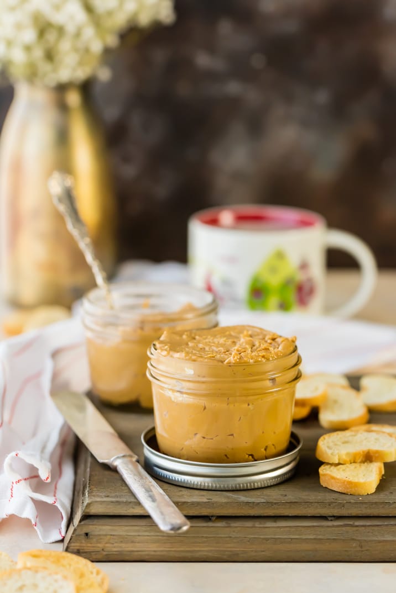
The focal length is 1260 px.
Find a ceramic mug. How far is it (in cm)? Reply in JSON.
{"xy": [272, 258], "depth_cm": 87.2}
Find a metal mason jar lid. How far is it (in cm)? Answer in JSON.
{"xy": [219, 470], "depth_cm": 57.7}
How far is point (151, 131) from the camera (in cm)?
104.7
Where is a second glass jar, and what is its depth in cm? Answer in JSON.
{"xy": [137, 333], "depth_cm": 67.9}
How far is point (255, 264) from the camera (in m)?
0.872
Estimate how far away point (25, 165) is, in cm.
90.0
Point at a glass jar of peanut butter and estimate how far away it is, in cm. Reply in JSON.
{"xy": [223, 393], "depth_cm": 57.4}
